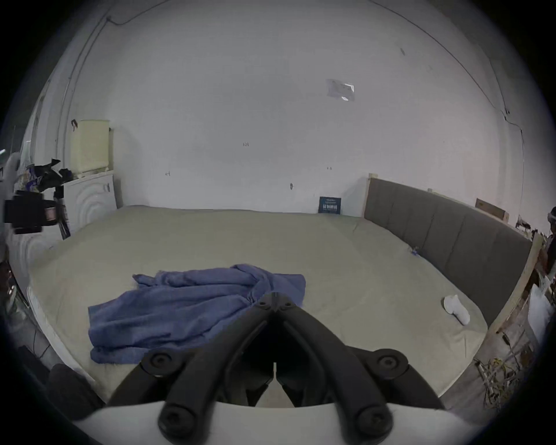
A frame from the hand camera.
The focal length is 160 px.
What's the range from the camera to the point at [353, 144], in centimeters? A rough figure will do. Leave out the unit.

107

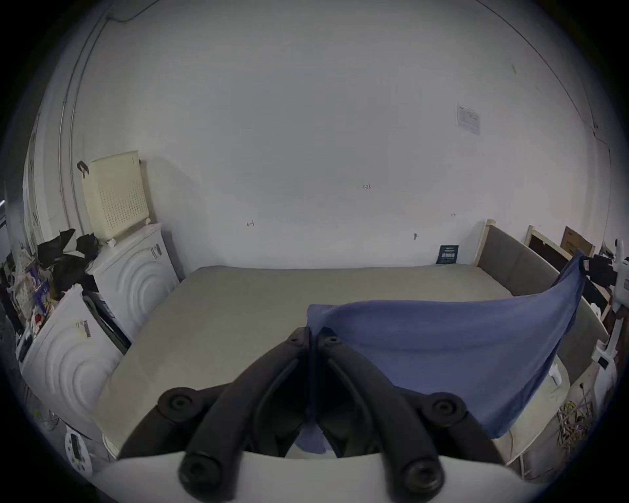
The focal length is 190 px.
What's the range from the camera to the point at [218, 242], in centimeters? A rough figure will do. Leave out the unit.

107

